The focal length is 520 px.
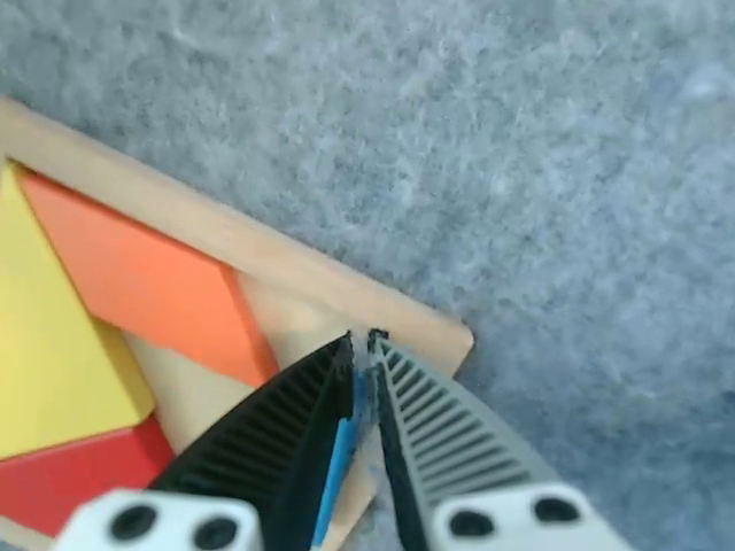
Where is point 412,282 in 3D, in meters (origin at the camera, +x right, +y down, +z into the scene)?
(0.011, 0.002, 0.126)

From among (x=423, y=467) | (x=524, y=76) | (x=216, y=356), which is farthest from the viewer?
(x=216, y=356)

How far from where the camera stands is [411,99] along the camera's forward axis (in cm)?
11.2

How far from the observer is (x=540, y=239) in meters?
0.119

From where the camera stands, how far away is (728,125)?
0.349ft

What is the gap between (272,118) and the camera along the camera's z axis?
0.117 metres

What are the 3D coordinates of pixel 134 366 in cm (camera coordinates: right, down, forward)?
(-6.2, 2.4, 13.8)

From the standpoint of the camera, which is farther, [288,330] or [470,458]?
[288,330]

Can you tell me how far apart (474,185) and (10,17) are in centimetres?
11.1

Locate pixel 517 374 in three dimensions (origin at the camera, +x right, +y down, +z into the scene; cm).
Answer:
(3.8, 2.5, 13.1)

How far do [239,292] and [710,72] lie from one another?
0.112 metres

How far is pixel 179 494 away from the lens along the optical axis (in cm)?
8.1

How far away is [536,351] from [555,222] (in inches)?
1.29

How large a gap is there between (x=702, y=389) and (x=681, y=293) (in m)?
0.026

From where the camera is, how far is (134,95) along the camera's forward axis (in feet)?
0.389

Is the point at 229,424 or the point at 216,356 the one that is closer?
the point at 229,424

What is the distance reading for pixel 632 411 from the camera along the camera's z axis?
130mm

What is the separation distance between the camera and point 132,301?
0.415ft

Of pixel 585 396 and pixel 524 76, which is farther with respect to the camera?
pixel 585 396

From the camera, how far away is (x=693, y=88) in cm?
10.5

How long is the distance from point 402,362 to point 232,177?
5.8 cm

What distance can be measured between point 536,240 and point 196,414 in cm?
10.1

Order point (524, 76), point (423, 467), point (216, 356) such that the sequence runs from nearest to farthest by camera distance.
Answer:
point (423, 467)
point (524, 76)
point (216, 356)
